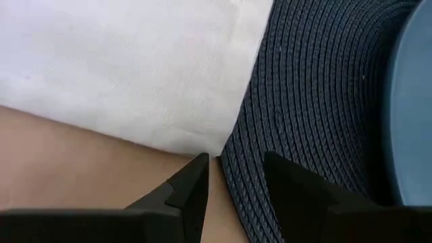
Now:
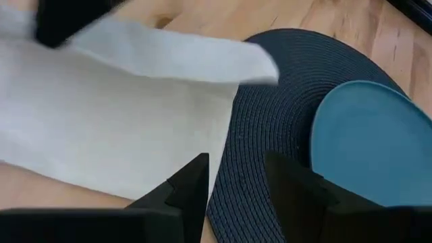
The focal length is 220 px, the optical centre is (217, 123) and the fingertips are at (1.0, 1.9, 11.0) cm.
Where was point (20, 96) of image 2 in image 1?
out of view
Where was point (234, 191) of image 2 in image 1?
[265, 133]
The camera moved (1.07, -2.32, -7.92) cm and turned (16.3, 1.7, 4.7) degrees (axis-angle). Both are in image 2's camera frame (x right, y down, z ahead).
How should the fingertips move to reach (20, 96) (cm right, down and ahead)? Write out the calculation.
Same point in image 1: out of view, so can't triangulate
Depth by eye ≈ 17.5 cm
Right of the camera ≈ -16.0 cm
Down from the camera ≈ -2.2 cm
Offset = (right, down, depth) - fingertips = (-16.0, -2.2, 17.5) - (1.0, 1.9, 11.0) = (-17.0, -4.1, 6.5) cm
Between the fingers? no
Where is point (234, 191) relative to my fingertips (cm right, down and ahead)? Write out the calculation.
Same point in image 1: (265, 133)
Lens distortion: small
Corrected for the turn = (265, 133) rotated by (-16.3, -1.7, -4.7) degrees = (264, 194)
Shift in x = 264 - 234 = 30 px
Pixels from centre = 264 - 217 = 47 px
Depth = (focal length · move right - pixels from centre · move ahead) / shift = (220 · 1.07 - 47 · (-7.92)) / 30 = (235.4 - (-372.24)) / 30 = 607.64 / 30 = 20.3 cm
Right of the camera = (x - centre x) · depth / focal length = (234 - 217) · 20.3 / 220 = 1.6 cm
Down from the camera = (y - centre y) · depth / focal length = (191 - 123) · 20.3 / 220 = 6.3 cm
Offset = (right, down, depth) - fingertips = (1.6, 6.3, 20.3) - (1.0, 1.9, 11.0) = (0.6, 4.4, 9.3) cm
Between the fingers? no
